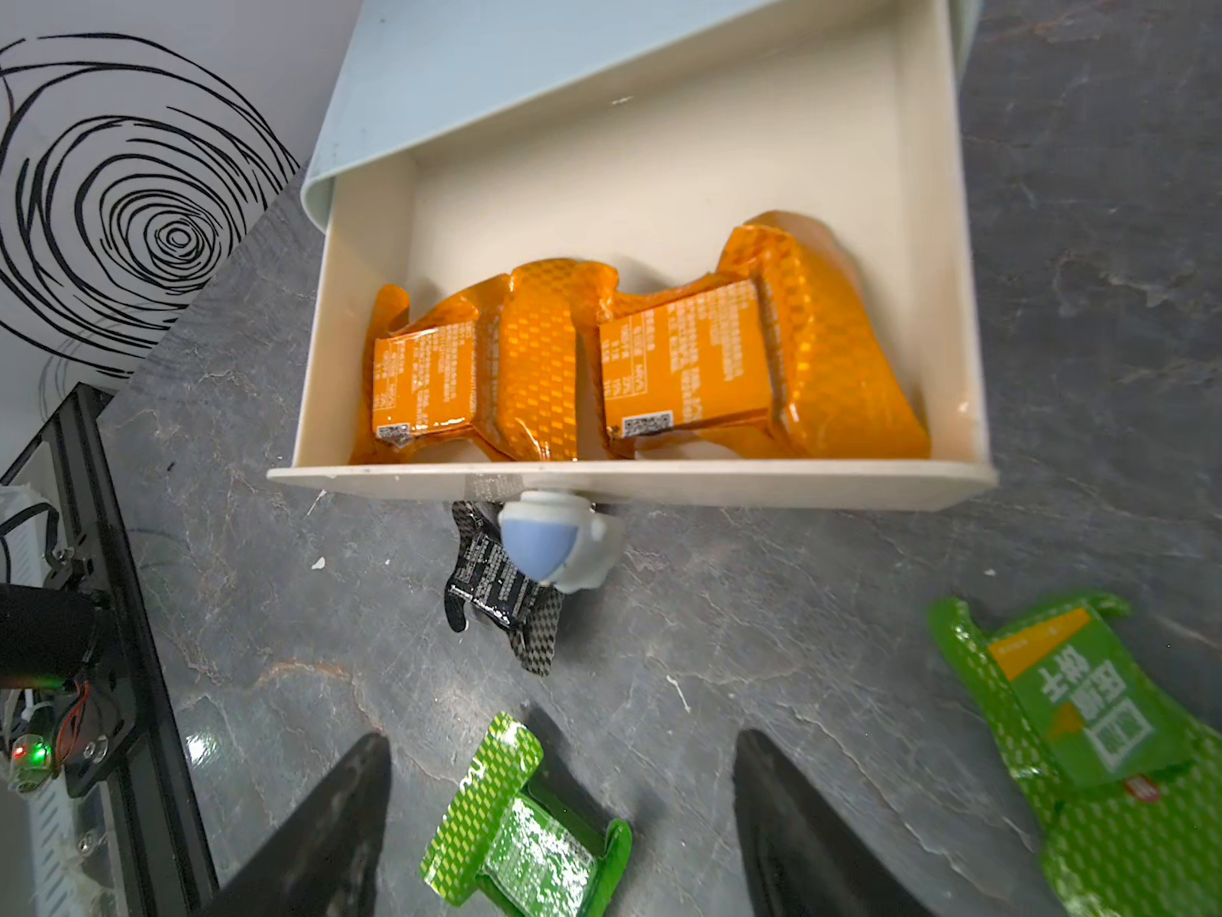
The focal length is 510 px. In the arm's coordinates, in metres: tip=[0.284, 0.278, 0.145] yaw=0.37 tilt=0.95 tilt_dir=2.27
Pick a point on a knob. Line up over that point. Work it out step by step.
Knob: at (548, 541)
Spot straight below the gripper: (702, 723)
Offset right in the image ≈ -0.005 m
Offset up in the image ≈ 0.039 m
Image right, in the arm's axes = (cos(yaw), sin(yaw)) = (cos(0.37), sin(0.37)) = (0.932, 0.362)
Image up, in the arm's axes = (-sin(yaw), cos(yaw)) = (-0.362, 0.932)
Move = offset right × image right + offset up × image up = -0.005 × (0.932, 0.362) + 0.039 × (-0.362, 0.932) = (-0.019, 0.035) m
Target = tip + move = (0.284, 0.278) + (-0.019, 0.035) = (0.265, 0.313) m
Distance to move = √((-0.019)² + 0.035²) = 0.040 m
Lined up before moving (within 0.02 m)? 0.040 ≥ 0.02, so no
